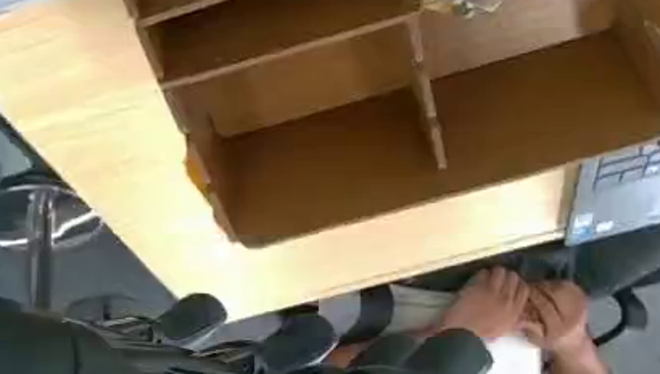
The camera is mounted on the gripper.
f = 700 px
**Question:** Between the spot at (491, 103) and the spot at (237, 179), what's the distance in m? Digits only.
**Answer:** 0.122

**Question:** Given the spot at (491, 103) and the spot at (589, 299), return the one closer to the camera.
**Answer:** spot at (491, 103)

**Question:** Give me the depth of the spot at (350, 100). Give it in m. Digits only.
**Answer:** 0.336

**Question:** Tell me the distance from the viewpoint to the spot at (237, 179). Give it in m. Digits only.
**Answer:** 0.326

